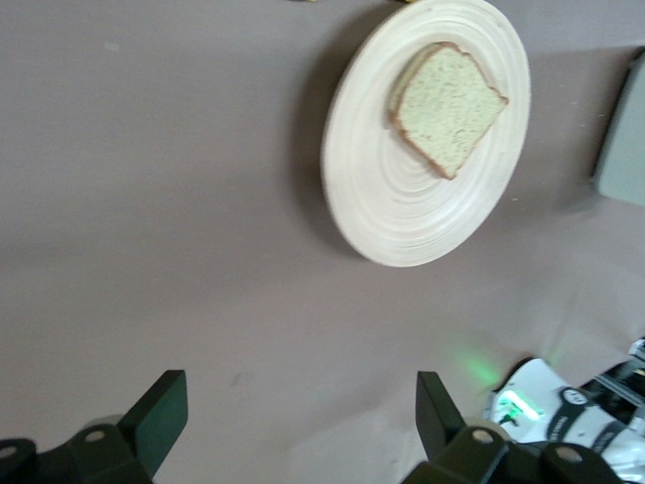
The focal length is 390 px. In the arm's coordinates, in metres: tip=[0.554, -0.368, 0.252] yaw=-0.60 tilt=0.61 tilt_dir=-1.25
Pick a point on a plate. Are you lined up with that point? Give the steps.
Plate: at (404, 216)
Going straight down, the gripper lands at: (180, 212)
Gap right in the picture ≈ 0.260 m
Gap up in the picture ≈ -0.050 m
Picture right, in the arm's axes = (cos(yaw), sin(yaw)) = (cos(-0.60), sin(-0.60)) = (0.825, -0.565)
Picture up, in the arm's axes = (-sin(yaw), cos(yaw)) = (0.565, 0.825)
Move = gap right × picture right + gap up × picture up = 0.260 × (0.825, -0.565) + (-0.050) × (0.565, 0.825) = (0.186, -0.188) m
Goal = tip + move = (0.554, -0.368) + (0.186, -0.188) = (0.740, -0.556) m
Distance to move = √(0.186² + (-0.188)²) = 0.264 m
Lined up (within 0.02 m)? 0.264 ≥ 0.02, so no
